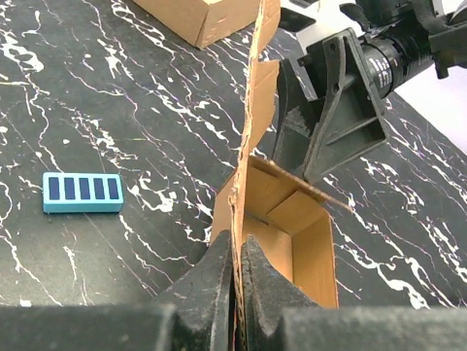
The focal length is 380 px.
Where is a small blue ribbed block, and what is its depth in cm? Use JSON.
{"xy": [69, 193], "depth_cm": 28.9}
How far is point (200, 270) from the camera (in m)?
0.10
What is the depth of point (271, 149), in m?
0.44
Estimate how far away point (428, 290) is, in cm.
41.9
